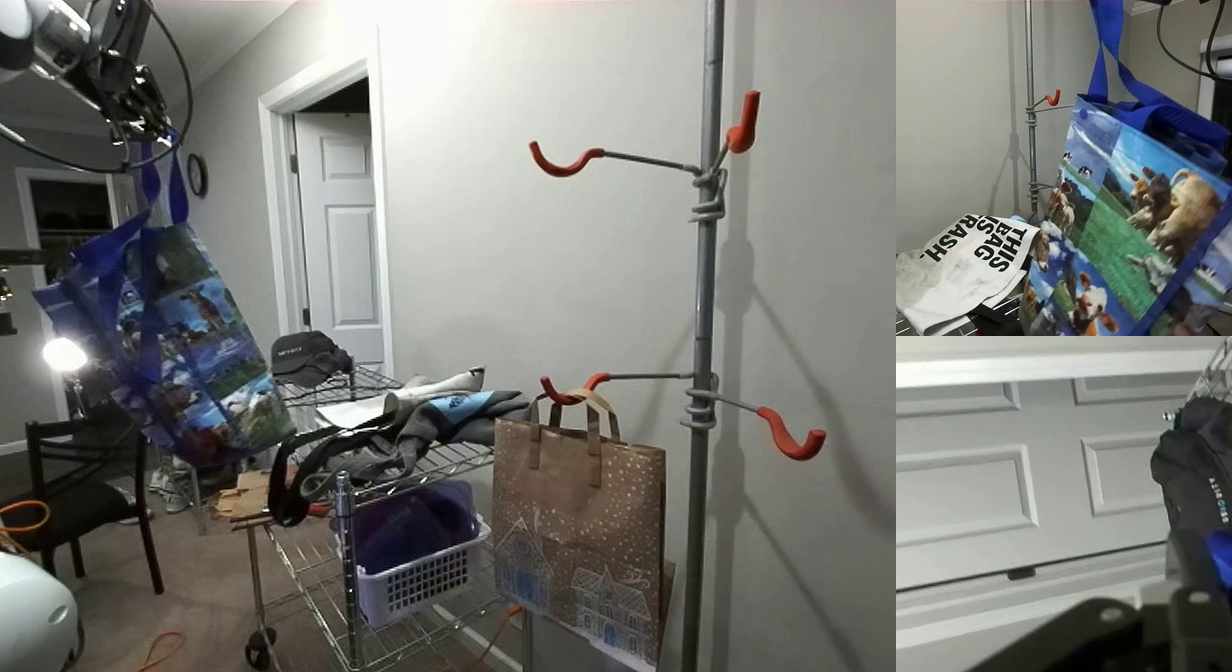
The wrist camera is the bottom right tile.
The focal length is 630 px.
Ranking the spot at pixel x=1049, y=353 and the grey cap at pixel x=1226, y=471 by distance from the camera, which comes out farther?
the spot at pixel x=1049, y=353
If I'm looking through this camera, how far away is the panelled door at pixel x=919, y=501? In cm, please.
around 169.1 centimeters
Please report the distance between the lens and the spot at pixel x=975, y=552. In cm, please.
around 172.8 centimeters
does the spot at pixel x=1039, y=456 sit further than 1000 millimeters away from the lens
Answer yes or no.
yes
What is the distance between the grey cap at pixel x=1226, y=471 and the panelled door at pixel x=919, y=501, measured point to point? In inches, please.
around 39.3 inches
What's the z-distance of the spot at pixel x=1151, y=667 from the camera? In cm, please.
around 12.2 centimeters
